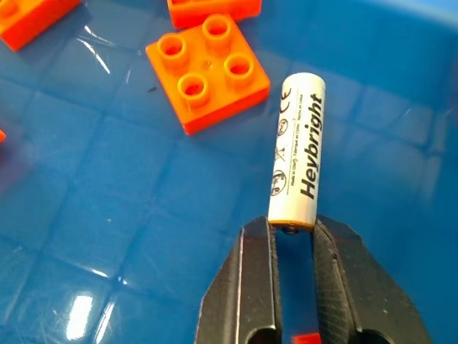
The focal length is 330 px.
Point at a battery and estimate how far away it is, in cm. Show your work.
Position in the image: (297, 147)
Edge pixels: (276, 148), (320, 152)
Size in the image = √((320 - 276)² + (152 - 148)²) = 44 px
True size ≈ 1.4 cm
Depth = focal length × true size / size in the image = 330 × 1.4 / 44 = 10.5 cm
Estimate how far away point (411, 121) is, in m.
0.12
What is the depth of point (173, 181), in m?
0.12
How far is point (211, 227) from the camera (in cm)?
11.2
